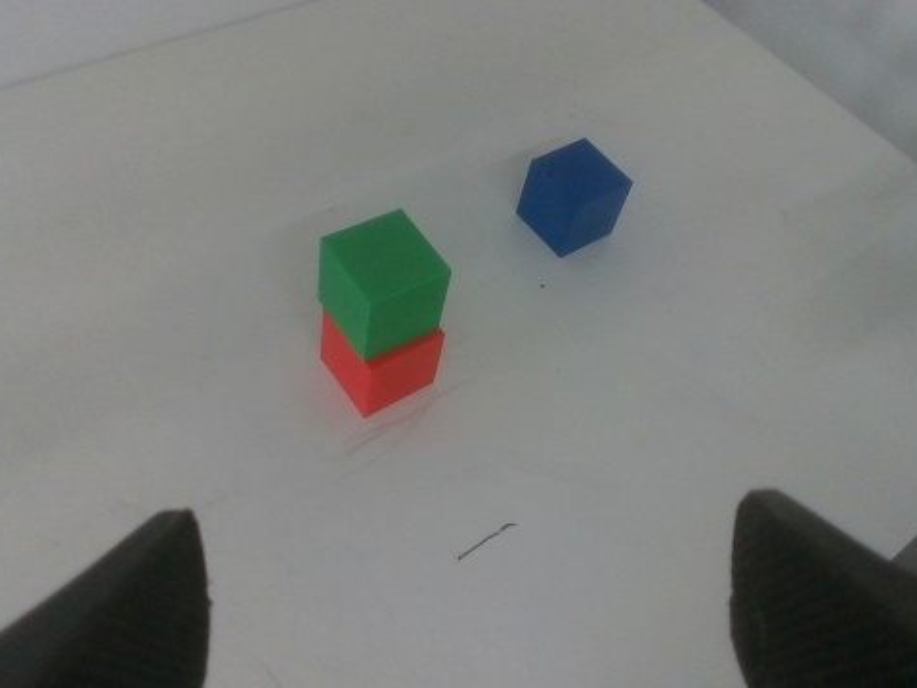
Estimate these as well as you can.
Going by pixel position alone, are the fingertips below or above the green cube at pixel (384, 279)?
Below.
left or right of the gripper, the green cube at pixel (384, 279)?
Left.
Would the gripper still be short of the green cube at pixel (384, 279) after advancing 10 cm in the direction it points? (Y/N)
Y.
